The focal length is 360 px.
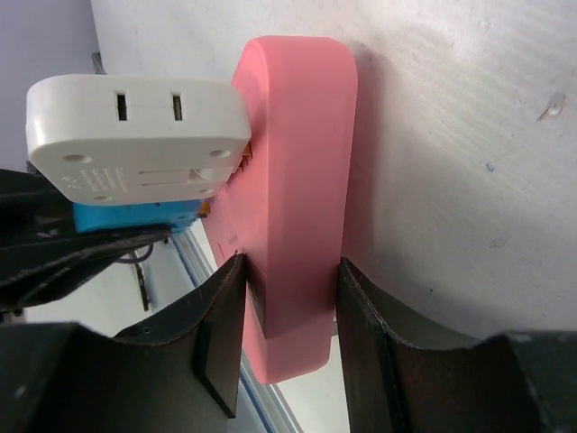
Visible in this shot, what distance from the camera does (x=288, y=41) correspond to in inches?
4.17

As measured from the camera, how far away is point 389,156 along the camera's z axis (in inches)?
4.82

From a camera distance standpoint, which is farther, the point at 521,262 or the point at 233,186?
the point at 233,186

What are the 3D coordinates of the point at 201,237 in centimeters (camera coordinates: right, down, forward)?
(-9.5, 1.6, 35.7)

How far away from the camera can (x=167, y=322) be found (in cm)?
7.9

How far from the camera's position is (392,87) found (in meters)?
0.114

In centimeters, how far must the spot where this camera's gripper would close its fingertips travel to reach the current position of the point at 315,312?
2.2

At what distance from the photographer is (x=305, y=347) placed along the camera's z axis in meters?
0.144

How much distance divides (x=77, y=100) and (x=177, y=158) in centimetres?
2.9

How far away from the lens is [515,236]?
9.4cm

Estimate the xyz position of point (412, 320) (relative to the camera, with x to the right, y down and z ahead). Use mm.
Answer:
(26, 22, 80)

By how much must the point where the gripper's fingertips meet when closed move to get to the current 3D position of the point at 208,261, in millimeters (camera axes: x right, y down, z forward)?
(-86, 21, 207)

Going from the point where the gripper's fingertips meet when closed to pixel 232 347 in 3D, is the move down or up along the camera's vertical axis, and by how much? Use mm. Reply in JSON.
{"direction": "down", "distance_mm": 20}

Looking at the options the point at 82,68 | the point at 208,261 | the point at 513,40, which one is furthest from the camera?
the point at 82,68

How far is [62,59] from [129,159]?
2.168ft

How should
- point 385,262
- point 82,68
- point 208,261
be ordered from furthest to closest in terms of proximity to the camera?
point 82,68
point 208,261
point 385,262

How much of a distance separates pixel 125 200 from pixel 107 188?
1.7 cm

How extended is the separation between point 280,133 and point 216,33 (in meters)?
0.138

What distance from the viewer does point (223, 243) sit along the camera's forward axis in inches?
6.70

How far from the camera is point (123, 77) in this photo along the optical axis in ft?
0.284

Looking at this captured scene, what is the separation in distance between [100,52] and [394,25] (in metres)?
0.680

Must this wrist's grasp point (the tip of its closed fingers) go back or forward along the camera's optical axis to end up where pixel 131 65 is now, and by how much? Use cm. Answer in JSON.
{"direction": "forward", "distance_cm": 26.6}

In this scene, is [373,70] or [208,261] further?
[208,261]

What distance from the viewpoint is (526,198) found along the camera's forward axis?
0.291 ft

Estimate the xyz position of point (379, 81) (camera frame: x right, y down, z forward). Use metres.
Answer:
(0.028, -0.047, 0.118)

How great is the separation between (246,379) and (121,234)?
235mm

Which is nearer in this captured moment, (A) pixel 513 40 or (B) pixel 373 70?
(A) pixel 513 40
